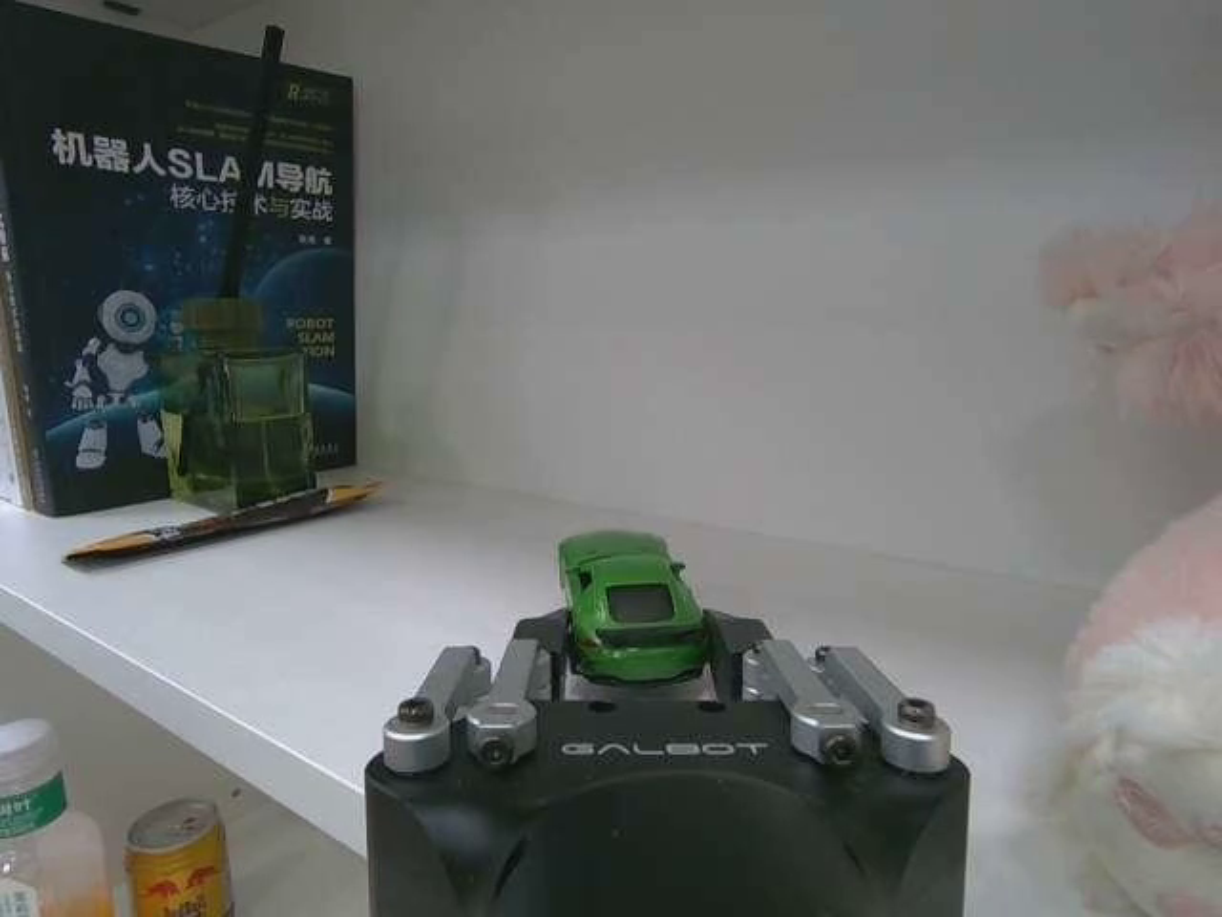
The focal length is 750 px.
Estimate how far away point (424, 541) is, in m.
0.354
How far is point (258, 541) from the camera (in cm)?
35.2
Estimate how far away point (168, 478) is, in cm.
43.7
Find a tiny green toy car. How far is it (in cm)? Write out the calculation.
Pixel: (634, 612)
Endpoints: (570, 615), (693, 597)
Size in pixels = √((693 − 570)² + (615 − 597)²) = 124 px
Physical size ≈ 3.6 cm
Depth = focal length × physical size ÷ size in pixels = 750 × 3.6 ÷ 124 = 21.8 cm
